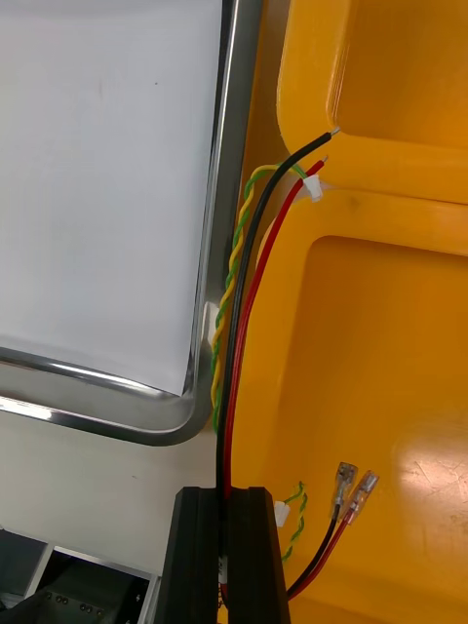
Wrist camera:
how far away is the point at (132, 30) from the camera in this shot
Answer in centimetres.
I'd estimate 17.5 centimetres.
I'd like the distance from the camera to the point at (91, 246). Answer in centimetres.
Approximately 21.6 centimetres.
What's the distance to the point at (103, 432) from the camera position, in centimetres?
The camera is 22.3 centimetres from the point at (103, 432).
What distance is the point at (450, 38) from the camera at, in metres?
About 0.154 metres from the camera.
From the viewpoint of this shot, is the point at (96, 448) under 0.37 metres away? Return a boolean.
true
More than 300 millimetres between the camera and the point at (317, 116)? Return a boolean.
false
